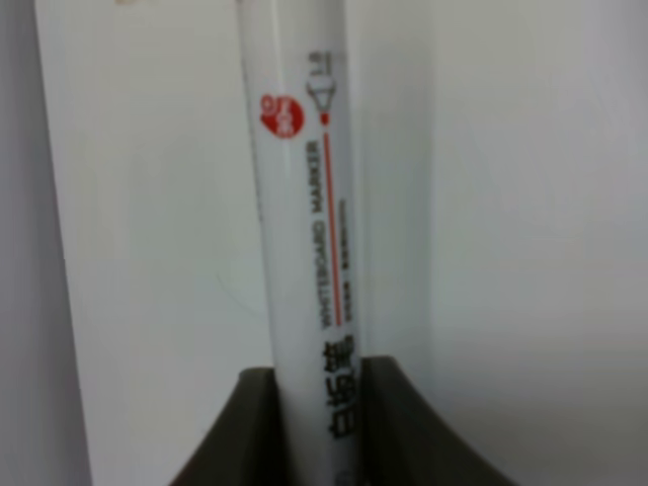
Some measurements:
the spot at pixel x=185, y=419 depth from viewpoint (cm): 18
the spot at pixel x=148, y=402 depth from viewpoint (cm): 18
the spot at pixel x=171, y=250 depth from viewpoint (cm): 17
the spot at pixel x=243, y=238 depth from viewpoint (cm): 16
